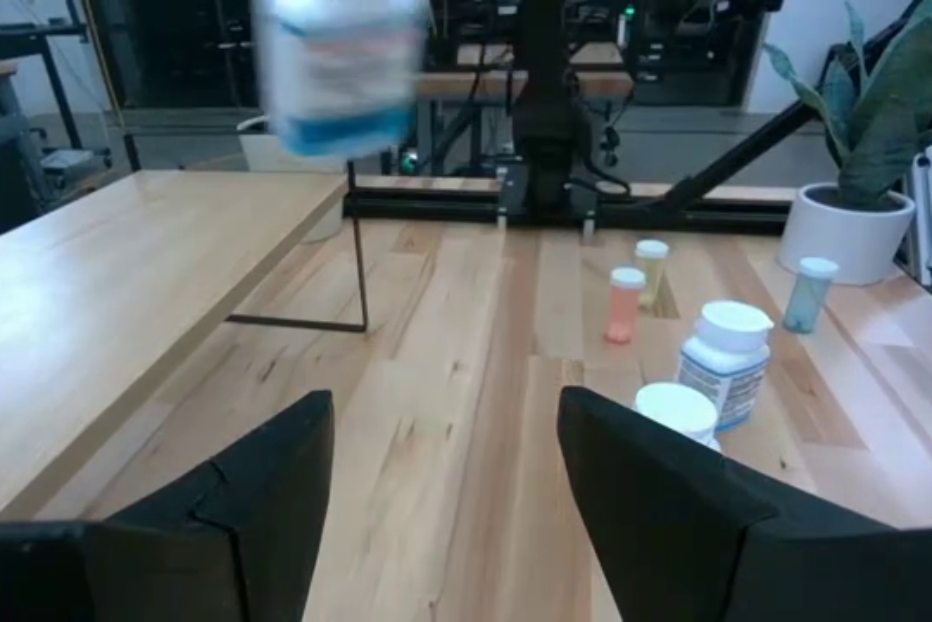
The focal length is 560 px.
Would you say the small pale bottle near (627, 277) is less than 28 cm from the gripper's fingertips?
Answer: No.
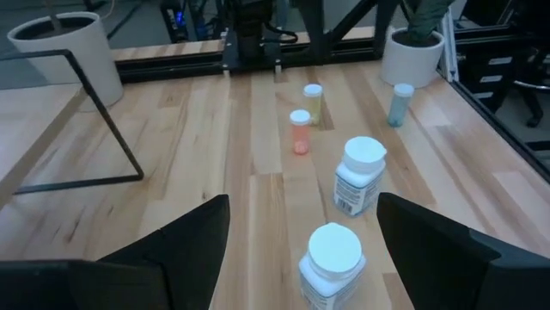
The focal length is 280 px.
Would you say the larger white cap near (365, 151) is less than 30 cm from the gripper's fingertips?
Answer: Yes.
